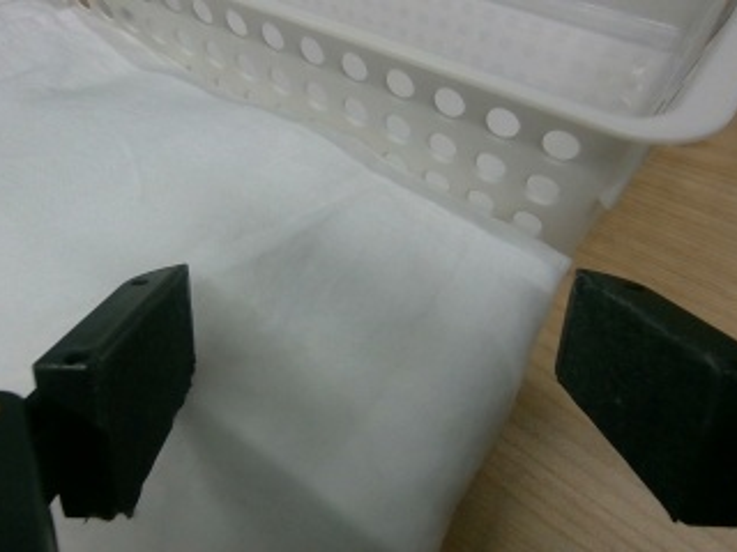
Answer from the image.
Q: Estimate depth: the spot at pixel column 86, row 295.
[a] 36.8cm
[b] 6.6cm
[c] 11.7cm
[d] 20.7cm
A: c
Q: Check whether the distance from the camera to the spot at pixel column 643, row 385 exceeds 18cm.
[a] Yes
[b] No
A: b
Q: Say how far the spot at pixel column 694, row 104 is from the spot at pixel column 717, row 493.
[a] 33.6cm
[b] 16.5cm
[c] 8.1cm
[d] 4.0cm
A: c
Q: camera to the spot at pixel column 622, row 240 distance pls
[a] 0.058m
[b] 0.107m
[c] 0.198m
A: c
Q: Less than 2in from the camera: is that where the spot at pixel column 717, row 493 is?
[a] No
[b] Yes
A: a
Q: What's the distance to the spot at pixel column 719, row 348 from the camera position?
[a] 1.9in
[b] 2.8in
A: b
